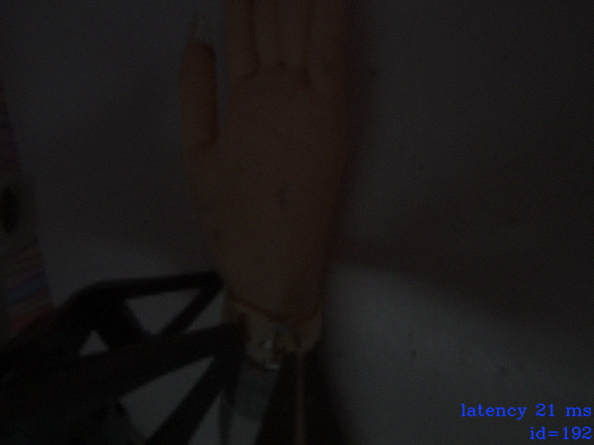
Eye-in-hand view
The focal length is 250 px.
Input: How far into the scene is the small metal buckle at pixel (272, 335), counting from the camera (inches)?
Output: 5 inches.
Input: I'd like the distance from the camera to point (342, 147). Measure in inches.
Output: 4 inches.
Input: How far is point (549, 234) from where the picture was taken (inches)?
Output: 3 inches.
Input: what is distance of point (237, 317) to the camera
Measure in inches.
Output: 5 inches.
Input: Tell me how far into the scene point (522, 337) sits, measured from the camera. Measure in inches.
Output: 4 inches.
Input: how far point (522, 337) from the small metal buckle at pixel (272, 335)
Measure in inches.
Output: 4 inches.
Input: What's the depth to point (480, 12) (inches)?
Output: 3 inches.
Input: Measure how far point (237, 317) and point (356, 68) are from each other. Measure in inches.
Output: 5 inches.
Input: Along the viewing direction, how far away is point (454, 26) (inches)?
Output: 4 inches.
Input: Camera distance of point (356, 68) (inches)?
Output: 4 inches.
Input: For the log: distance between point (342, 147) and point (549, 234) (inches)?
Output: 3 inches.
